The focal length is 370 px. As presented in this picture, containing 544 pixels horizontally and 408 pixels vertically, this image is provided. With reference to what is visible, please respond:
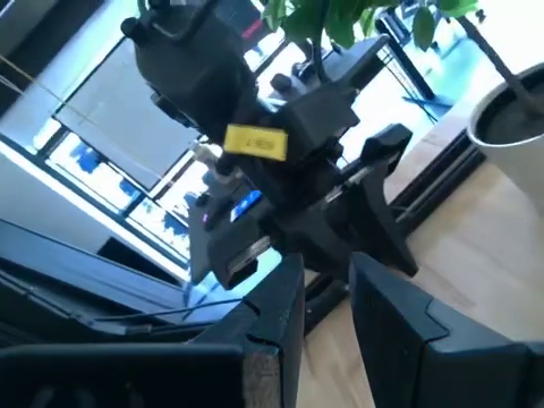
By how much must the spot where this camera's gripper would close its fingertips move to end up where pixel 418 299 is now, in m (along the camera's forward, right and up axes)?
(-0.035, 0.013, -0.001)

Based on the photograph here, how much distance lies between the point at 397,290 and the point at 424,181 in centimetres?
57.9

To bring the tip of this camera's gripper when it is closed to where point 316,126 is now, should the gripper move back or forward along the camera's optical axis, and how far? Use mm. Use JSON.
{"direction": "forward", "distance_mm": 112}

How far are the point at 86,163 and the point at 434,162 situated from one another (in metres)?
3.446

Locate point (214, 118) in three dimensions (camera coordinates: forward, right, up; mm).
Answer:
(255, -39, 59)

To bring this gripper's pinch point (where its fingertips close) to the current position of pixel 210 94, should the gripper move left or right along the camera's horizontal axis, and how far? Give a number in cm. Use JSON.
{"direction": "left", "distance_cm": 5.6}

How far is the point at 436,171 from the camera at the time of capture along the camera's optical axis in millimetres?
602

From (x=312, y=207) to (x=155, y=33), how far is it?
0.151m

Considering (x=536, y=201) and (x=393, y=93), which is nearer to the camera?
(x=536, y=201)

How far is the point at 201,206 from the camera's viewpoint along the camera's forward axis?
4.311 ft

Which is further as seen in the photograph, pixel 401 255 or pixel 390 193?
pixel 390 193

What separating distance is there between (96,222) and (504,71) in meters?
3.701

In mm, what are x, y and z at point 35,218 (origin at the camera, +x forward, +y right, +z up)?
(3381, -2099, -126)

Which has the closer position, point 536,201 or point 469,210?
point 536,201

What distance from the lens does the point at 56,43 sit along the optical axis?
318.6 centimetres

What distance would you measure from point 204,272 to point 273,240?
28.97 inches

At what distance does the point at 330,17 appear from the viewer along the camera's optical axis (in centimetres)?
30.7

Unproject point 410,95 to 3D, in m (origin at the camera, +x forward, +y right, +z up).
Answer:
(2.697, 1.046, 0.814)

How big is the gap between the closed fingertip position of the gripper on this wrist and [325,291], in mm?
513

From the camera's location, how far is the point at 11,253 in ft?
9.017

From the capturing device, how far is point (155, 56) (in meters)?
0.229

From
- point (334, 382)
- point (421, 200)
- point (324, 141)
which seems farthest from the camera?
point (421, 200)

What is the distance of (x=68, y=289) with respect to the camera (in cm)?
278.9

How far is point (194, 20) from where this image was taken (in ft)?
0.736

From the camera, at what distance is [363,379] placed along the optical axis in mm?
465

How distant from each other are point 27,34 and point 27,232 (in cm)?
163.8

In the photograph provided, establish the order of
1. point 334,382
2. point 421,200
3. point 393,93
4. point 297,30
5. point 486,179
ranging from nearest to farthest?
point 297,30 < point 334,382 < point 486,179 < point 421,200 < point 393,93
